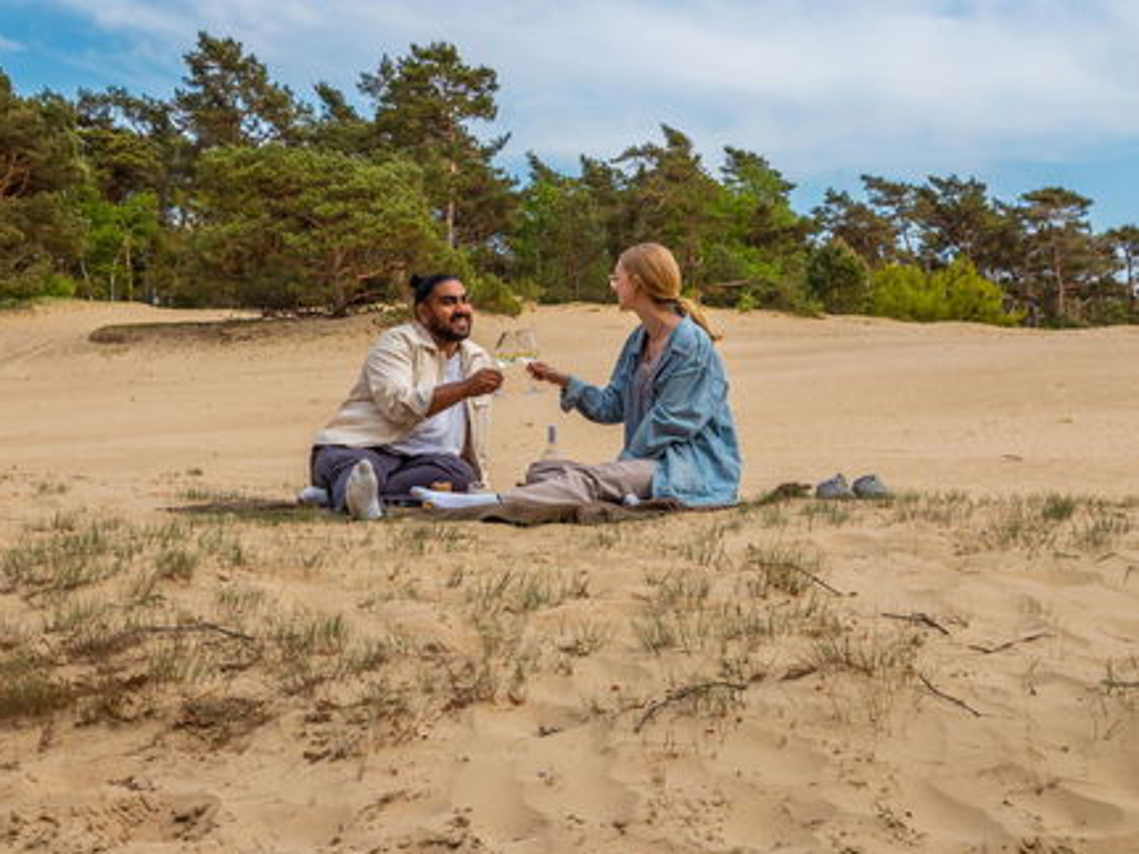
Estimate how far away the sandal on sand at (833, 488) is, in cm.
664.5
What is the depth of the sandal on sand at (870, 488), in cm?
660.2
